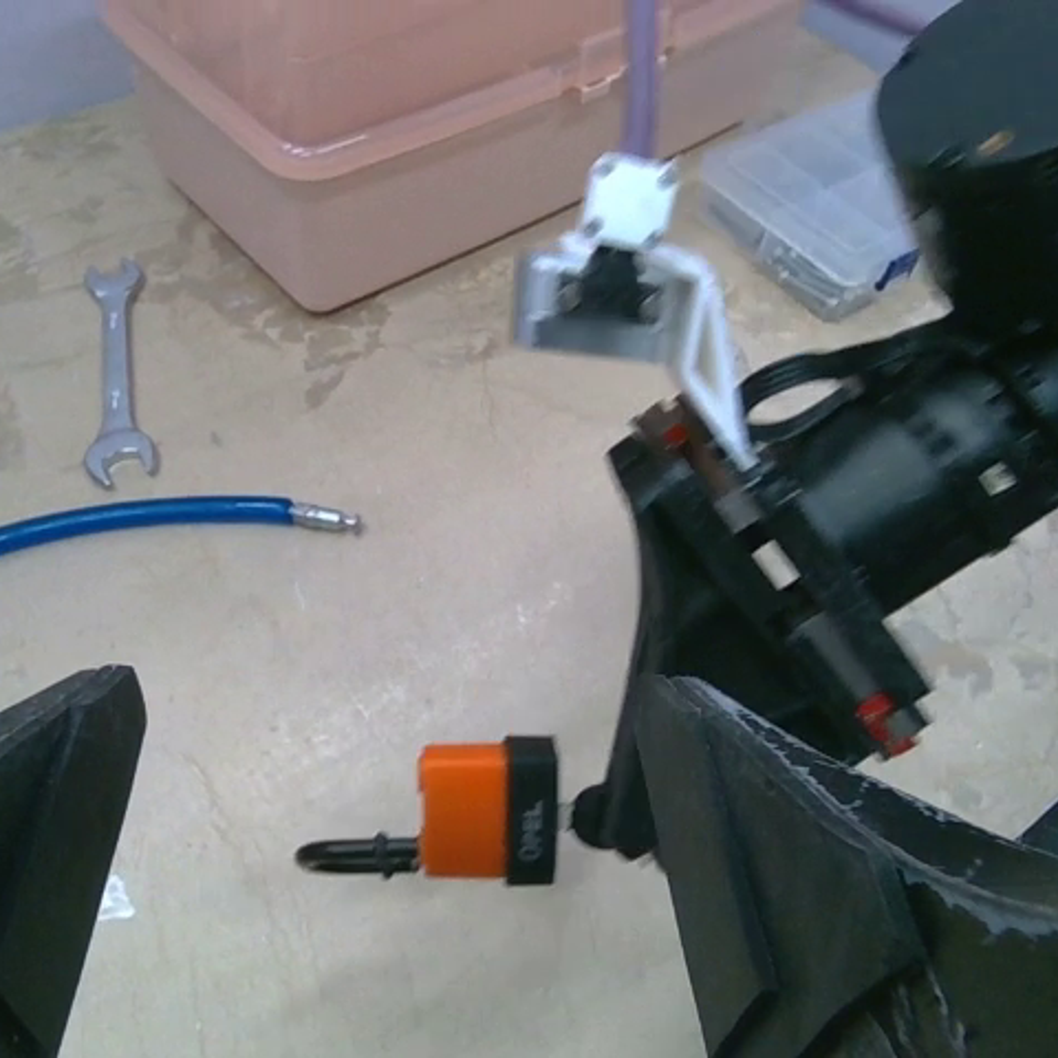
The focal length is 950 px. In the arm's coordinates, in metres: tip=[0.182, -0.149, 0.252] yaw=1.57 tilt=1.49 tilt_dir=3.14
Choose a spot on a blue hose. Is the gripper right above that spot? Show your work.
Blue hose: at (14, 538)
Going straight down, the gripper lands at: (390, 1007)
Offset right in the image ≈ -0.183 m
Offset up in the image ≈ 0.198 m
Image right, in the arm's axes = (cos(yaw), sin(yaw)) = (cos(1.57), sin(1.57)) = (0.001, 1.000)
Image up, in the arm's axes = (-sin(yaw), cos(yaw)) = (-1.000, 0.001)
Move = offset right × image right + offset up × image up = -0.183 × (0.001, 1.000) + 0.198 × (-1.000, 0.001) = (-0.198, -0.183) m
New position = tip + move = (0.182, -0.149) + (-0.198, -0.183) = (-0.016, -0.332) m
Length of the move = √((-0.198)² + (-0.183)²) = 0.270 m
Lined up (within 0.02 m)? 0.270 ≥ 0.02, so no
